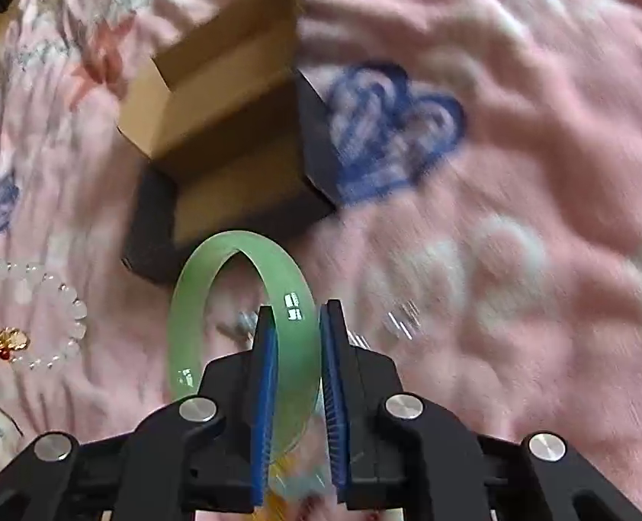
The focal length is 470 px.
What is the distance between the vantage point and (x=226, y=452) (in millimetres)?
76

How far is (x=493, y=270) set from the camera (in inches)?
8.99

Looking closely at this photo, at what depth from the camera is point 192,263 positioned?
17.0cm

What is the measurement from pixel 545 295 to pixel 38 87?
0.730m

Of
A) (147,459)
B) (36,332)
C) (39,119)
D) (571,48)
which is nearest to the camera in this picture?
(147,459)

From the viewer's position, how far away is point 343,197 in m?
0.284

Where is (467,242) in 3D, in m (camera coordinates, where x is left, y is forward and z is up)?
(-0.077, 0.240, 0.008)

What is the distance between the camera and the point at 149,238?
32.9 centimetres

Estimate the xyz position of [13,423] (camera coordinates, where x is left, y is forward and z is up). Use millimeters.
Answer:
(315, 394, -184)

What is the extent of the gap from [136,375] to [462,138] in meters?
0.279

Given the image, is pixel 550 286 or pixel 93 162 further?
pixel 93 162

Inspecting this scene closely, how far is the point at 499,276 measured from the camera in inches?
8.89

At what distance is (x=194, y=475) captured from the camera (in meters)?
0.073

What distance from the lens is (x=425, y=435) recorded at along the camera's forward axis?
0.249ft

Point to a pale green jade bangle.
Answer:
[213,269]

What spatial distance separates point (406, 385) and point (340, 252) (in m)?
0.087

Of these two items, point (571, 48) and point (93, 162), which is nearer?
point (571, 48)

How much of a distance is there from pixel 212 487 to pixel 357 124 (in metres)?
0.270
